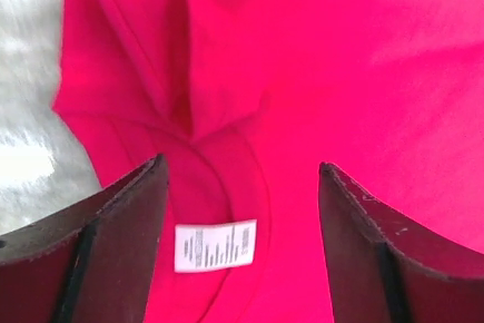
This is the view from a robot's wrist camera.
How long does the tag measure from end to end (cm)? Format: JSON
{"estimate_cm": 4.2}
What's the length of the vector from the tag seen at (x=206, y=248) to the cloth seen at (x=403, y=46) (cm)? Format: JSON
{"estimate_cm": 14.8}
